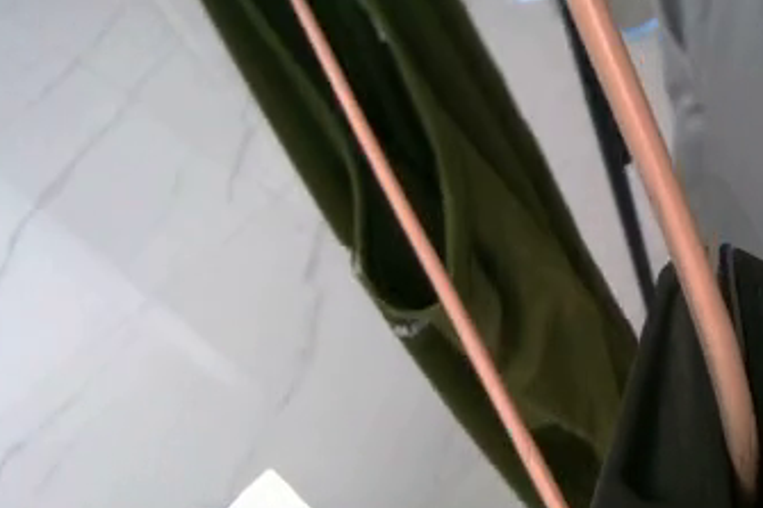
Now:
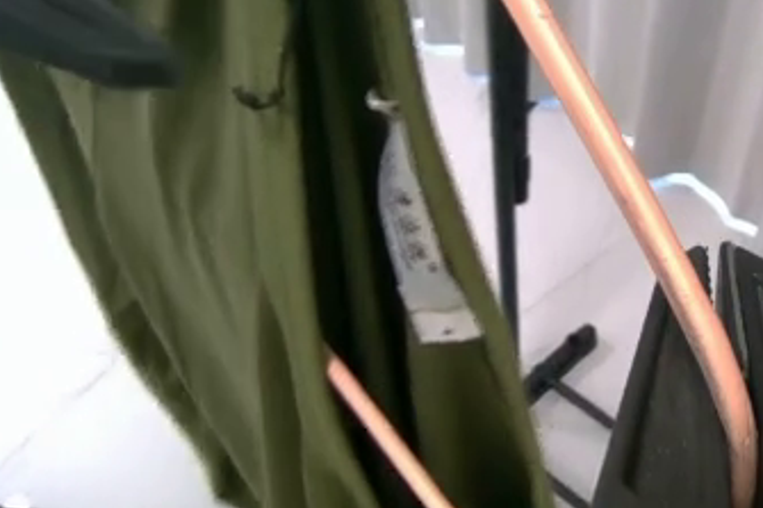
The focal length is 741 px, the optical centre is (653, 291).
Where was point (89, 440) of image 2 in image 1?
[299, 447]
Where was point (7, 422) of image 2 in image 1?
[232, 441]
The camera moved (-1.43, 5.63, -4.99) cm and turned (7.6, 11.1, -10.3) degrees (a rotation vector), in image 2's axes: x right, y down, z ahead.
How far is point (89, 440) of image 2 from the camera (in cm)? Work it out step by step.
Same point in image 1: (299, 447)
Lens distortion: too large to triangulate
Depth by eye ≈ 111.3 cm
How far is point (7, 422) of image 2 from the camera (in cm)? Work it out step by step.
Same point in image 1: (232, 441)
Lens distortion: too large to triangulate
Depth by eye ≈ 111.0 cm
